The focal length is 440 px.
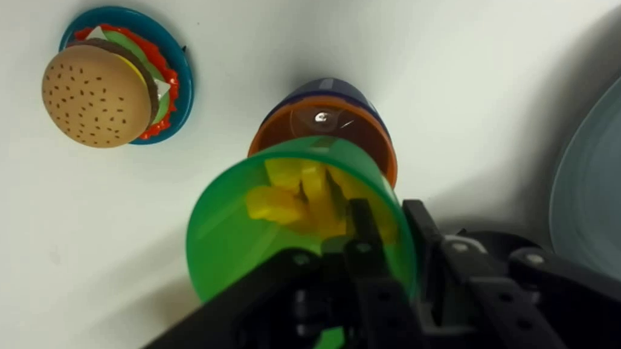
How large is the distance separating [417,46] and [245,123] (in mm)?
131

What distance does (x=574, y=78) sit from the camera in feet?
0.956

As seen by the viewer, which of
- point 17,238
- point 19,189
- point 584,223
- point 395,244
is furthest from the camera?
point 17,238

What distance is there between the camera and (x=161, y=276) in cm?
40.3

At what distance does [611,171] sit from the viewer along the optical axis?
30.9cm

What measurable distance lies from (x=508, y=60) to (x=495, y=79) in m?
0.014

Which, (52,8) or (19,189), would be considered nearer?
(52,8)

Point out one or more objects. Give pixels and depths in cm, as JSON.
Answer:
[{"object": "orange-lined cup", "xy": [297, 124], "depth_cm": 22.4}, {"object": "white counter", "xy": [4, 226], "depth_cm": 39.4}, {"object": "teal dish", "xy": [185, 87], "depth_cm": 30.5}]

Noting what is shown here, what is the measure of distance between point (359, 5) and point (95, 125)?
0.179m

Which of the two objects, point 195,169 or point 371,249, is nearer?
point 371,249

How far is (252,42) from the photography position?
0.297 meters

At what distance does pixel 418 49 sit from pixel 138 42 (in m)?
0.182

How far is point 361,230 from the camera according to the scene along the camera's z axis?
14.2cm

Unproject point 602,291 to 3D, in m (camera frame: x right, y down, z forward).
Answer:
(0.069, 0.028, 0.107)

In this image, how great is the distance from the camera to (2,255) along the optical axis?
411 mm

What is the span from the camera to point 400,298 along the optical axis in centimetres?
9.8

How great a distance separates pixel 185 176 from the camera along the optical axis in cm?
35.1

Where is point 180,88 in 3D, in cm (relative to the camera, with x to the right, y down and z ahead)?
(-9.0, -5.9, 30.4)
